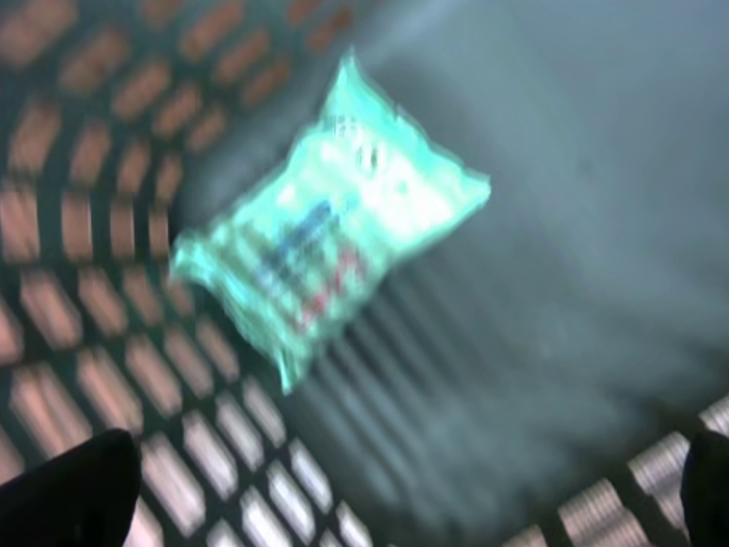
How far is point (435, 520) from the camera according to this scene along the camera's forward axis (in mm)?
246

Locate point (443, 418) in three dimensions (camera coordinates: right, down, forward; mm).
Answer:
(38, 69, 245)

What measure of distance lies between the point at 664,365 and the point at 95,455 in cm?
23.1

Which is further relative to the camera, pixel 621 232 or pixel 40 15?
pixel 621 232

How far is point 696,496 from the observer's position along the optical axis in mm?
83

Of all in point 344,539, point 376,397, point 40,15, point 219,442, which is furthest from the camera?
point 376,397

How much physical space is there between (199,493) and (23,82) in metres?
0.137

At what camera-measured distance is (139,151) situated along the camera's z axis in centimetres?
21.2

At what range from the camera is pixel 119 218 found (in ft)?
0.702

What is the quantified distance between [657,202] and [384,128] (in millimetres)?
129

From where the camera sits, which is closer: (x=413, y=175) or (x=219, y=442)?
(x=219, y=442)

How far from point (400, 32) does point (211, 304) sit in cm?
15.4

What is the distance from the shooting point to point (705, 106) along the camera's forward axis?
0.225 meters

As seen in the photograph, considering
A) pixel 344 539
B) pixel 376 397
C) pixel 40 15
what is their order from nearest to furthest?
pixel 40 15 < pixel 344 539 < pixel 376 397

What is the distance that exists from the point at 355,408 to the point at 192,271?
0.099 metres

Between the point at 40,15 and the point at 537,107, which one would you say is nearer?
the point at 40,15

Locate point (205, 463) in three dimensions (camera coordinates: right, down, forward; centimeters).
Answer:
(-5.6, 6.7, 18.7)

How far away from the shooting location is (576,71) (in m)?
0.233

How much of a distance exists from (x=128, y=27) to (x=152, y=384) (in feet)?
0.388

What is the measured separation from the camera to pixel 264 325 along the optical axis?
0.239 m

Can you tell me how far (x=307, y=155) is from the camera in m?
0.227

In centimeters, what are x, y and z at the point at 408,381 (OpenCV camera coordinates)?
(2.1, 5.2, 24.8)

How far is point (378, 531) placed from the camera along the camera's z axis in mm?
244
